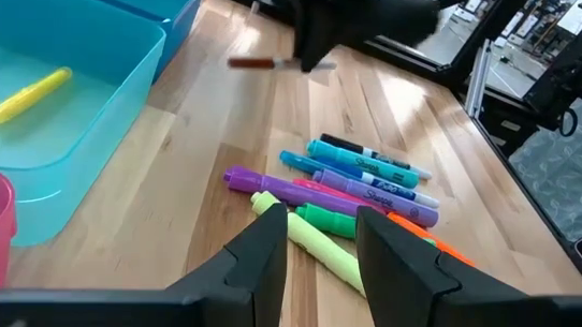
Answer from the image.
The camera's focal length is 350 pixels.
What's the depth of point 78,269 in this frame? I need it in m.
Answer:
0.185 m
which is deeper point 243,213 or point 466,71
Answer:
point 466,71
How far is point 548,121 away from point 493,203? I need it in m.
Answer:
0.498 m
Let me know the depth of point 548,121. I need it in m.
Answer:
0.765 m
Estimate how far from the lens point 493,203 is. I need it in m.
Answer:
0.422 m
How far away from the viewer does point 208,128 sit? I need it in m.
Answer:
0.319 m
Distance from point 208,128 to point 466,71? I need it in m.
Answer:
0.581 m
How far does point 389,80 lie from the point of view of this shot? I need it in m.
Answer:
0.609 m
